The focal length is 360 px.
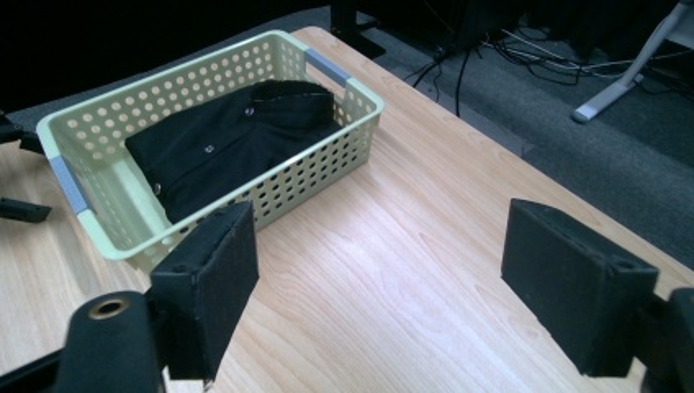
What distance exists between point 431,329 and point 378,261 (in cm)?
8.1

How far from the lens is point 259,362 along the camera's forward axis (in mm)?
300

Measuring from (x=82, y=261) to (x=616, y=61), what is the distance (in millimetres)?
2227

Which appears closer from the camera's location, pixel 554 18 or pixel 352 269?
pixel 352 269

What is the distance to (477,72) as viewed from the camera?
1.705 metres

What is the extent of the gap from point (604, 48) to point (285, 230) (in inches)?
83.18

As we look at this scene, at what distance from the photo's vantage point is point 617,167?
1.355 meters

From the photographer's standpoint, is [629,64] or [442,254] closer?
[442,254]

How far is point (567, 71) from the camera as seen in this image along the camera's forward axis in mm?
1734

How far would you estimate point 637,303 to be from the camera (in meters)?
0.064

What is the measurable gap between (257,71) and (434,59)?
1477mm

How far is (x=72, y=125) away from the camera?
37.1 cm

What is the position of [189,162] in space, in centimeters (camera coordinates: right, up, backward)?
(-16.6, 3.5, -37.6)

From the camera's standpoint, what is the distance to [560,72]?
172.1 cm

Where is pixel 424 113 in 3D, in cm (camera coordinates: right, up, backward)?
(11.0, 11.6, -50.0)

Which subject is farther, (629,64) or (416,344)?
(629,64)

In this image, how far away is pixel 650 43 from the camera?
147.8 centimetres

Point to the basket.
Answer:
(344, 123)
